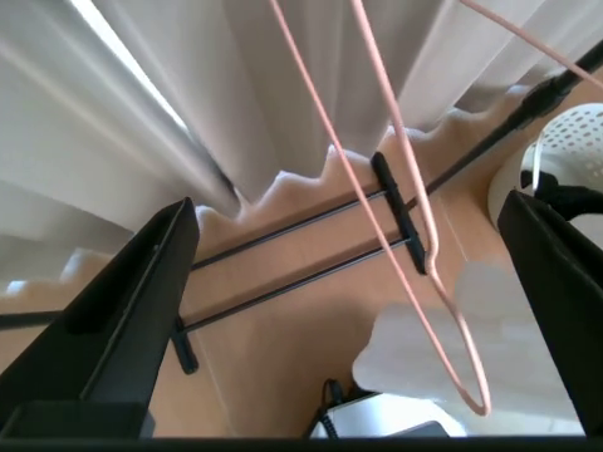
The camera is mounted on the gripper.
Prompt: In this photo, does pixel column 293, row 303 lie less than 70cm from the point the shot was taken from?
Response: no

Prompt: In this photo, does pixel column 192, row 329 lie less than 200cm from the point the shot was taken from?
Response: yes

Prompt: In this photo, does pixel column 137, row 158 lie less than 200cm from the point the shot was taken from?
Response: yes

